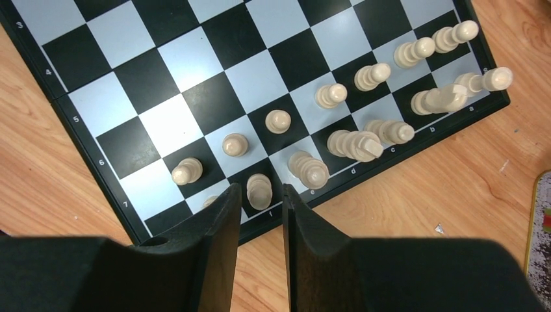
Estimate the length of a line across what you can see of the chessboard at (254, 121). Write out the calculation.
Real size ≈ 28.0 cm
Opposite edges: (62, 121), (475, 121)
Apparent size = 475 - 62 = 413 px
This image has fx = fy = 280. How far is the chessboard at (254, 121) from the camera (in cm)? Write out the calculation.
Depth = focal length * real size / apparent size = 280 * 28.0 / 413 = 19.0 cm
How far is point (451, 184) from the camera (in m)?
0.22
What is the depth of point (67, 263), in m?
0.03
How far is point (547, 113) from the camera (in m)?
0.22
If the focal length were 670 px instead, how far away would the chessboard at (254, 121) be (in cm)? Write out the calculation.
Depth = focal length * real size / apparent size = 670 * 28.0 / 413 = 45.4 cm
